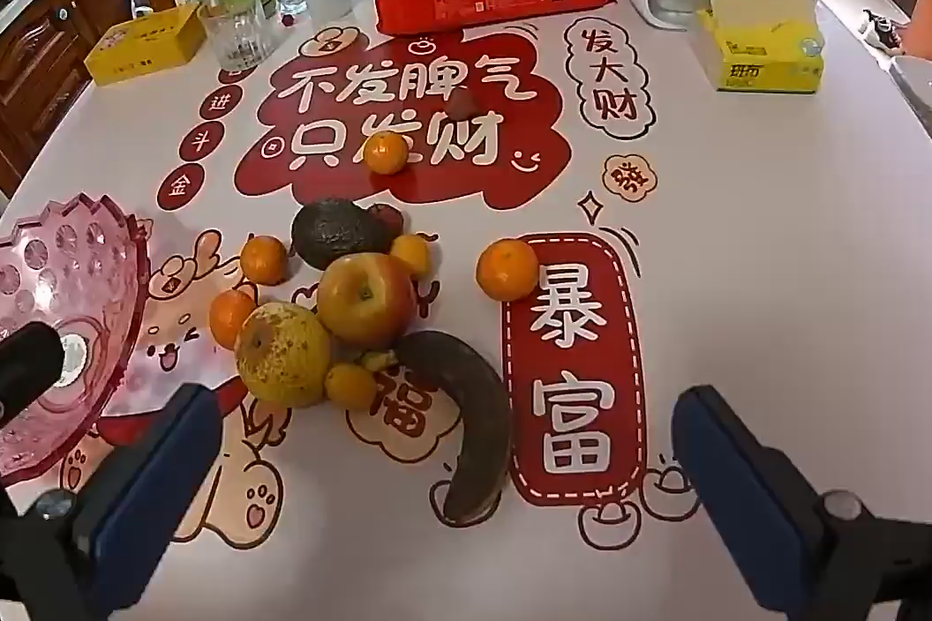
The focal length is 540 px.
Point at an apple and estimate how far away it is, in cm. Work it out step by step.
Pixel: (366, 300)
Opposite edges: (316, 304), (413, 298)
Apparent span = √((413 − 316)² + (304 − 298)²) = 97 px
Actual span ≈ 6.7 cm
Depth = focal length × actual span ÷ apparent span = 540 × 6.7 ÷ 97 = 37.3 cm
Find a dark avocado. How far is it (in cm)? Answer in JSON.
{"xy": [340, 231], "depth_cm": 39.5}
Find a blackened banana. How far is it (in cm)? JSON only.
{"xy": [472, 419], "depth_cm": 32.2}
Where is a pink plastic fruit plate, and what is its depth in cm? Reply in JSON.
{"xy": [4, 295], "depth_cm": 40.5}
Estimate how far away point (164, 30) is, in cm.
65.8
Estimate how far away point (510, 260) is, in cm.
38.0
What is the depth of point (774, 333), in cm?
35.3
